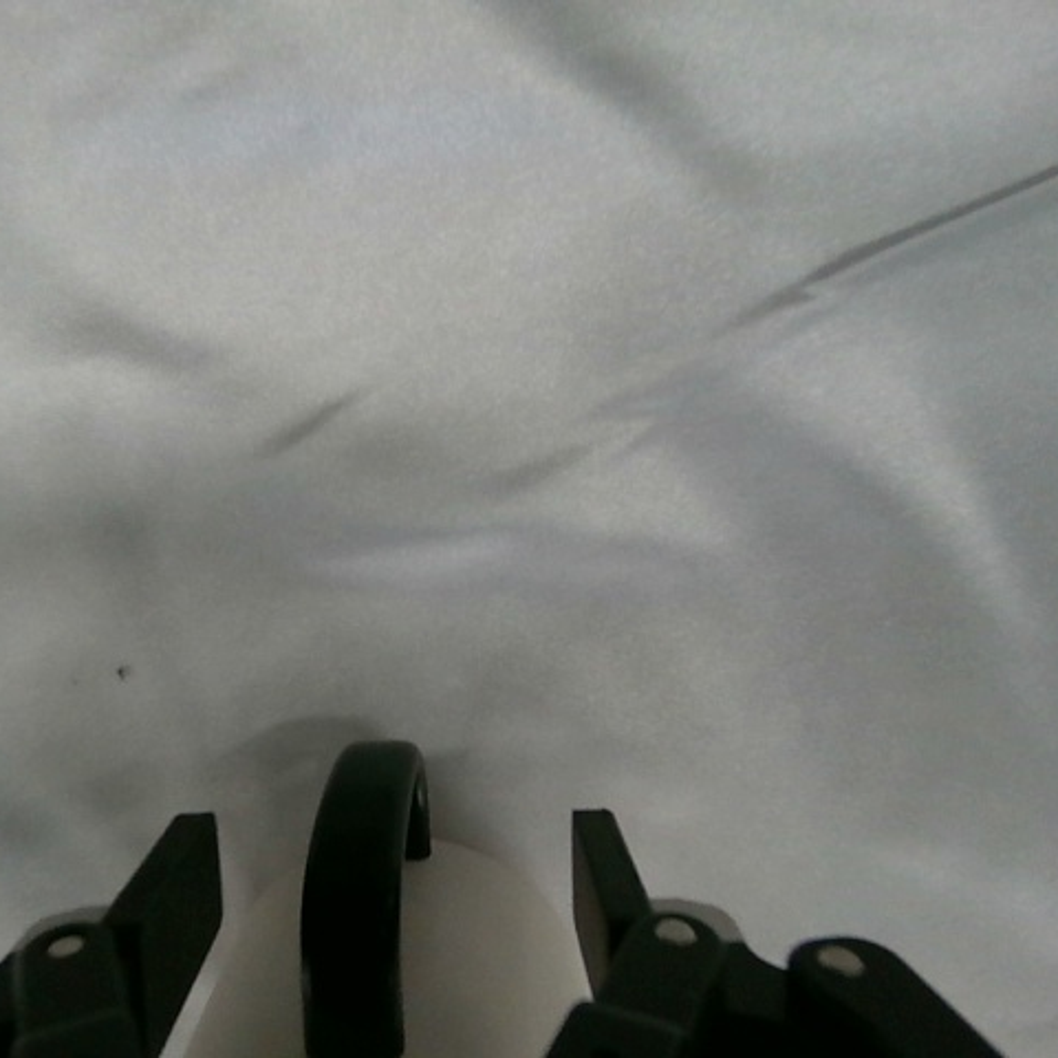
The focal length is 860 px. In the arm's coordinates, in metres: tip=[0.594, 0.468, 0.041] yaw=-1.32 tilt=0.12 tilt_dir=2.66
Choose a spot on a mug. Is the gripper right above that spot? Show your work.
Mug: at (490, 951)
Spot straight below the gripper: (396, 843)
Error right in the image ≈ 0.018 m
Error up in the image ≈ -0.022 m
Image right, in the arm's axes = (cos(yaw), sin(yaw)) = (cos(-1.32), sin(-1.32)) = (0.248, -0.969)
Image up, in the arm's axes = (-sin(yaw), cos(yaw)) = (0.969, 0.248)
Move = error right · image right + error up · image up = 0.018 · (0.248, -0.969) + (-0.022) · (0.969, 0.248) = (-0.017, -0.023) m
New position = tip + move = (0.594, 0.468) + (-0.017, -0.023) = (0.577, 0.445) m
Distance to move = √((-0.017)² + (-0.023)²) = 0.029 m
Lined up (within 0.02 m)? 0.029 ≥ 0.02, so no
